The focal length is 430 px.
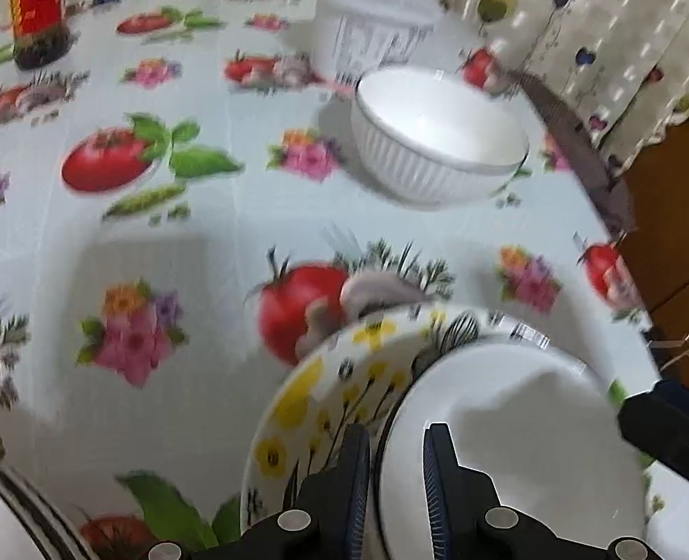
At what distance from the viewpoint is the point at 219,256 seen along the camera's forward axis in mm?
227

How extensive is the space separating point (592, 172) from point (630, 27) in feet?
1.113

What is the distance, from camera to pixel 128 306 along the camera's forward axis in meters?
0.198

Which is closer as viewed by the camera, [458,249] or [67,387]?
[67,387]

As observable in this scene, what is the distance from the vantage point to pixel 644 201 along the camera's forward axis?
80.0cm

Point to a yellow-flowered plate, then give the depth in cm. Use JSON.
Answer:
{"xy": [319, 418], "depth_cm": 15.6}

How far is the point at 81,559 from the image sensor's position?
0.098 meters

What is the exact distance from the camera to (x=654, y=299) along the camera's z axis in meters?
0.815

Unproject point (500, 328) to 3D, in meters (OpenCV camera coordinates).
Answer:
(0.070, 0.021, 0.182)

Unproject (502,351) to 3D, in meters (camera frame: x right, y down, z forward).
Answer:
(0.057, 0.025, 0.143)

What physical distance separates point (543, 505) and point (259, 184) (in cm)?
23.6

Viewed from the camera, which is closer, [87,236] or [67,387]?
[67,387]

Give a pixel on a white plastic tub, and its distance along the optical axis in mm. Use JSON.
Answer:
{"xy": [374, 31], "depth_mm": 297}

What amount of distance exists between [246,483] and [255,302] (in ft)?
0.357

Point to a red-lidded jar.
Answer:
(37,12)

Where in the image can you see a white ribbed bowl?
(439,145)

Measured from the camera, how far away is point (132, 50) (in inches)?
13.28

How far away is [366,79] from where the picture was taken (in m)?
0.258

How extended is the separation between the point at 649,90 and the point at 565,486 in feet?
2.817

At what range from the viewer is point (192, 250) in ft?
0.738

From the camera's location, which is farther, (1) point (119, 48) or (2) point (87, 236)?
(1) point (119, 48)
